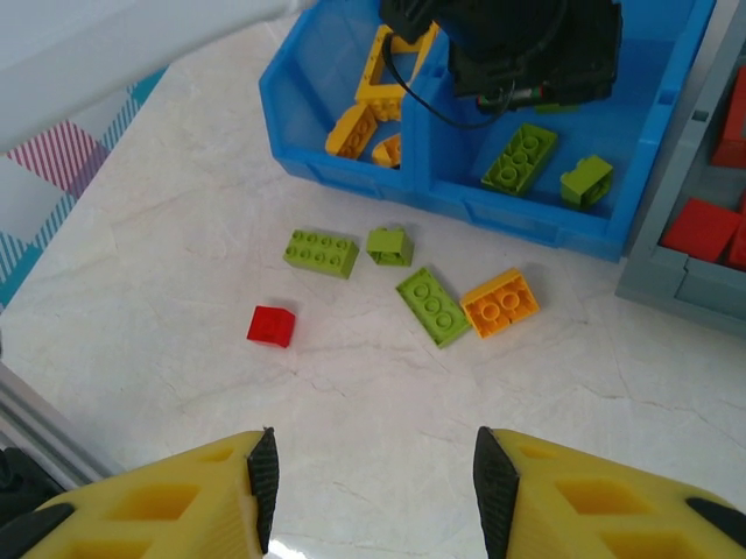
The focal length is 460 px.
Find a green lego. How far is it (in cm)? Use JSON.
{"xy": [438, 313], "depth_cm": 36.3}
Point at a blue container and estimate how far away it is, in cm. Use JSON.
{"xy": [309, 82], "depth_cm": 42.4}
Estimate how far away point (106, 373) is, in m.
0.472
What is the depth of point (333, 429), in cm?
36.6
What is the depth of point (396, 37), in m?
0.472
